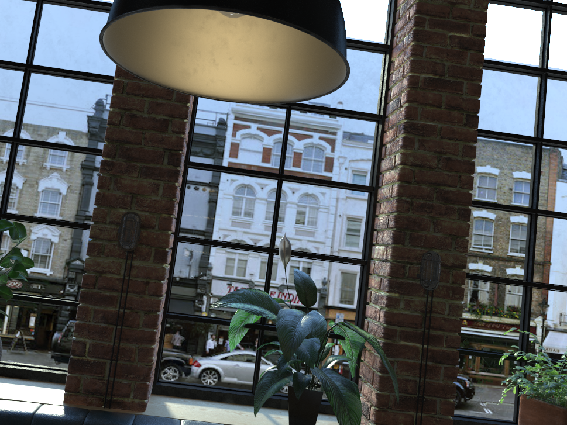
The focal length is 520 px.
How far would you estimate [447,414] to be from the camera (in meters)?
2.14

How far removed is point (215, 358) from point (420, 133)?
131cm

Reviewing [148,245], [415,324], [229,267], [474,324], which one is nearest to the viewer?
[148,245]

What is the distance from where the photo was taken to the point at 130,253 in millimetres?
1981

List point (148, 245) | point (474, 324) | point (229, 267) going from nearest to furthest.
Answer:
point (148, 245) → point (229, 267) → point (474, 324)

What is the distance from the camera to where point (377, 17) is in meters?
2.52

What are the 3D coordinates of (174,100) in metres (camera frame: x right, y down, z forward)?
(-0.45, -0.46, 2.06)

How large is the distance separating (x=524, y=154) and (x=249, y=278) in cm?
145

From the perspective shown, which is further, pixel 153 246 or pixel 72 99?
pixel 72 99

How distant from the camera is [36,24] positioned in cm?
224

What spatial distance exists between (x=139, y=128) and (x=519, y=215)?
181cm

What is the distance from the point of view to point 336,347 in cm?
239

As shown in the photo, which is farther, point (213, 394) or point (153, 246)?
point (213, 394)

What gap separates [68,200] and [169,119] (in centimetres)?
62

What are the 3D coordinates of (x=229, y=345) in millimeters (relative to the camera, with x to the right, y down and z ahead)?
(-243, 593, 2309)

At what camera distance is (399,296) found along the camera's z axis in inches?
85.0

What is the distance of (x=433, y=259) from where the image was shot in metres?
2.12

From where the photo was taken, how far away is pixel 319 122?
8.01 feet

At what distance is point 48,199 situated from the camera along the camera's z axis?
2.22 meters

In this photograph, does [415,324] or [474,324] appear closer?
[415,324]

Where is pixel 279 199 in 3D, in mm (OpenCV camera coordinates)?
(-17, -62, 2360)

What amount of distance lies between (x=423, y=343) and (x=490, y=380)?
57 cm

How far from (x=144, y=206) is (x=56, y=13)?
107 cm
